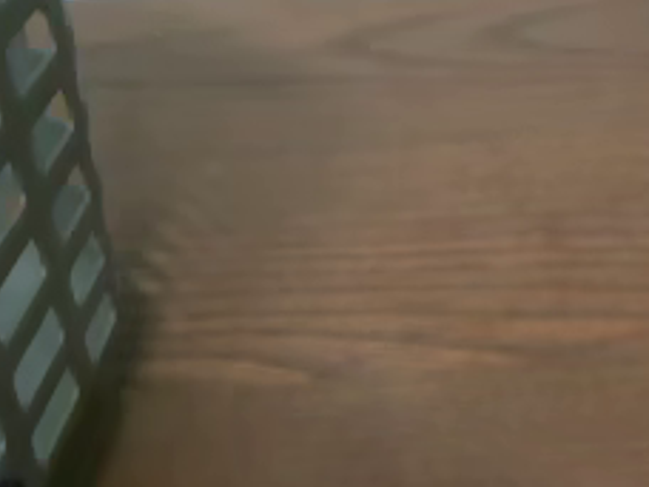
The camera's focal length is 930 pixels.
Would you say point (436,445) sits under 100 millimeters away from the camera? no
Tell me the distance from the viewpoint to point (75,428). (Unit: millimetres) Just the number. 284
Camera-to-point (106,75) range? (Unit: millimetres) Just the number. 524
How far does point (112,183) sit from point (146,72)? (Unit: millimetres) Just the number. 104
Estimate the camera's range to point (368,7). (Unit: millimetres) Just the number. 552
